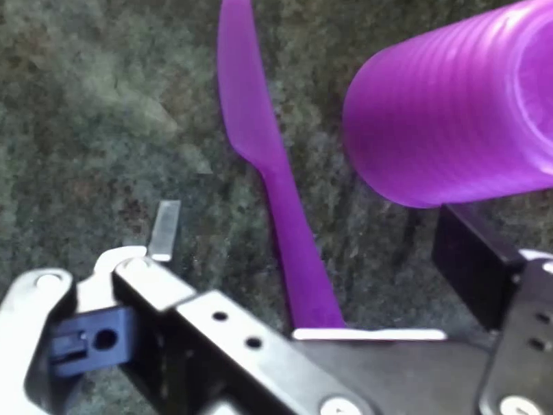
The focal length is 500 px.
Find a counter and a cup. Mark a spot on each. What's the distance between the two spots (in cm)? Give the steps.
Counter: at (59, 93), depth ≈ 20.7 cm
Cup: at (484, 102), depth ≈ 14.9 cm
Gap across the image ≈ 14.4 cm
Depth gap = 20.7 - 14.9 = 5.8 cm
Total distance = sqrt(gap across the image^2 + depth gap^2) = sqrt(14.4^2 + 5.8^2) = 15.5 cm
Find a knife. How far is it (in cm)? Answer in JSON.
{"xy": [266, 157], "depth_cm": 21.7}
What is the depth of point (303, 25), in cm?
22.4
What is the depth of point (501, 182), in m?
0.162
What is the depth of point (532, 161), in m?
0.146
